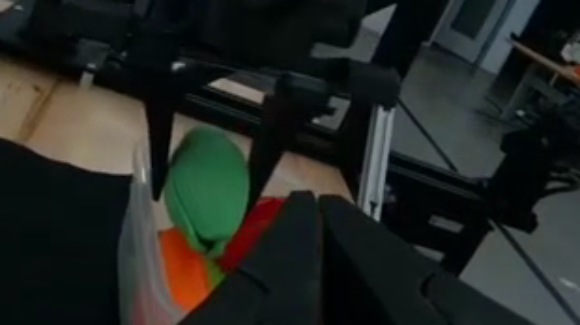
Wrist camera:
- Say the depth of pixel (567, 266).
- 336.3 cm
- Of pixel (534, 19) and pixel (75, 120), which one is farther from the camera?
- pixel (534, 19)
- ok so pixel (73, 301) and pixel (290, 258), which one is further away from the camera in this shot
- pixel (73, 301)
- How far back from the lens is pixel (543, 21)?
- 523.2 cm
